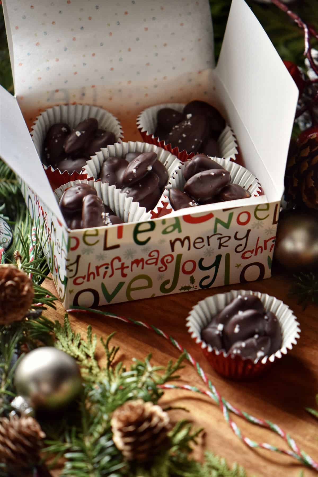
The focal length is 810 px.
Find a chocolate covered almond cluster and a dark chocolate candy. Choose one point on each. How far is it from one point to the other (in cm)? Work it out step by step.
Chocolate covered almond cluster: pixel (205, 184), depth: about 40.6 cm
Dark chocolate candy: pixel (244, 329), depth: about 35.9 cm
Gap across the image: about 6.8 cm
Depth gap = 40.6 - 35.9 = 4.7 cm
Distance = sqrt(gap across the image^2 + depth gap^2) = sqrt(6.8^2 + 4.7^2) = 8.3 cm
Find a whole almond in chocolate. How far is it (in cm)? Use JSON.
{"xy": [207, 183], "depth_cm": 40.6}
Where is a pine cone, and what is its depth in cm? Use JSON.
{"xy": [140, 429], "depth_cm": 31.7}
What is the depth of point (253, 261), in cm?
40.9
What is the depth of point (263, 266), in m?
0.41
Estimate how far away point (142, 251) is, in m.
0.38
